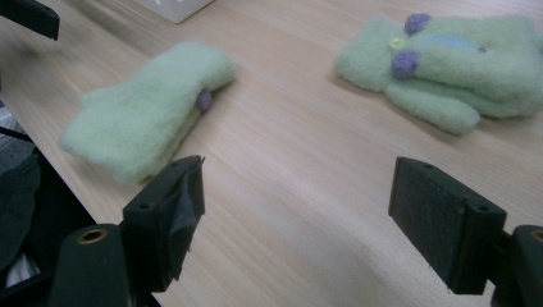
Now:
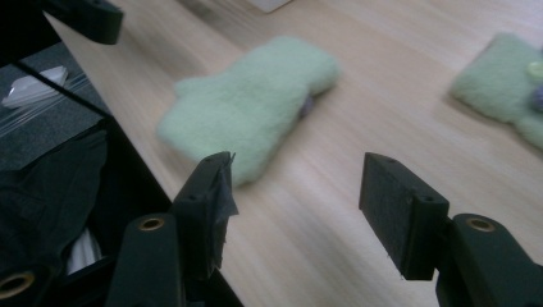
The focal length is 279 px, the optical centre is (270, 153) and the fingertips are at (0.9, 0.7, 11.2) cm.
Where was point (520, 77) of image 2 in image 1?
[383, 51]
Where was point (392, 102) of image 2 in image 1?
[285, 88]
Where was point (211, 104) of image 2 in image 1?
[110, 109]
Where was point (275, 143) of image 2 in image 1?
[172, 137]
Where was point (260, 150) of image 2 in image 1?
[155, 144]
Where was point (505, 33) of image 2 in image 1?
[374, 17]
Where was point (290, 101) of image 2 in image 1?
[181, 97]
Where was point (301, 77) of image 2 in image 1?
[193, 75]
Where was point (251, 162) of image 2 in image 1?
[147, 157]
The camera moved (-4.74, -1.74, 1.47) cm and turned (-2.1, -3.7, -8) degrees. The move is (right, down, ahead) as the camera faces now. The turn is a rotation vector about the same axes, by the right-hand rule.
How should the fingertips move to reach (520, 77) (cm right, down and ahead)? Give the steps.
In image 1: (383, 51)
Lens distortion: small
With the camera's turn undone = (383, 51) rotated by (2.1, 3.7, 8) degrees = (421, 55)
Disparity in x = 421 - 520 = -99 px
Pixels from centre = 421 - 270 = 151 px
Depth = (focal length * move right - pixels from centre * move ahead) / disparity = (279 * (-4.74) - 151 * 1.47) / (-99) = (-1322.46 - 221.97) / (-99) = -1544.43 / (-99) = 15.6 cm
Right of the camera = (x - centre x) * depth / focal length = (520 - 270) * 15.6 / 279 = 14.0 cm
Down from the camera = (y - centre y) * depth / focal length = (77 - 153) * 15.6 / 279 = -4.2 cm
From the fingertips = (right, down, depth) - fingertips = (14.0, -4.2, 15.6) - (0.9, 0.7, 11.2) = (13.1, -4.9, 4.4) cm
Is that point where the fingertips would close? no
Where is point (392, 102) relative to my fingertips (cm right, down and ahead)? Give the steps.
In image 1: (285, 88)
Lens distortion: small
With the camera's turn undone = (285, 88) rotated by (2.1, 3.7, 8) degrees = (313, 81)
Disparity in x = 313 - 392 = -79 px
Pixels from centre = 313 - 270 = 43 px
Depth = (focal length * move right - pixels from centre * move ahead) / disparity = (279 * (-4.74) - 43 * 1.47) / (-79) = (-1322.46 - 63.21) / (-79) = -1385.67 / (-79) = 17.5 cm
Right of the camera = (x - centre x) * depth / focal length = (392 - 270) * 17.5 / 279 = 7.7 cm
Down from the camera = (y - centre y) * depth / focal length = (102 - 153) * 17.5 / 279 = -3.2 cm
From the fingertips = (right, down, depth) - fingertips = (7.7, -3.2, 17.5) - (0.9, 0.7, 11.2) = (6.8, -3.9, 6.3) cm
Is that point where the fingertips would close? no
